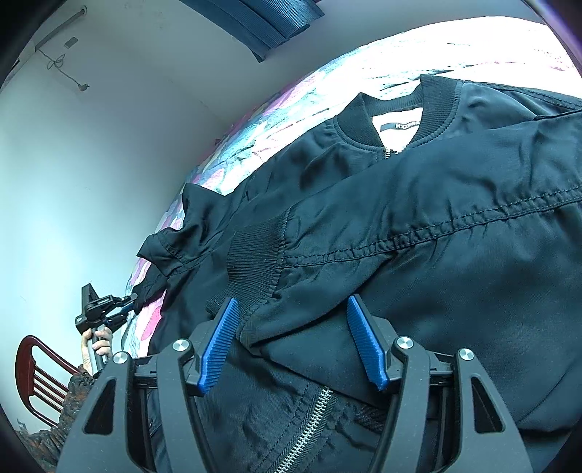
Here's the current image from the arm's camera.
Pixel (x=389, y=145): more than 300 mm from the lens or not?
No

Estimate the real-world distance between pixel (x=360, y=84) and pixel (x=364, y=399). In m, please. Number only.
0.385

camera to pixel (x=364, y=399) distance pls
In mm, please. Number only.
81

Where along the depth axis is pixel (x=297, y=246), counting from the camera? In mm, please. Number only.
164

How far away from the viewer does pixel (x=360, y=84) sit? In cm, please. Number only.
27.9

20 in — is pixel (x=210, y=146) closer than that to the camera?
No

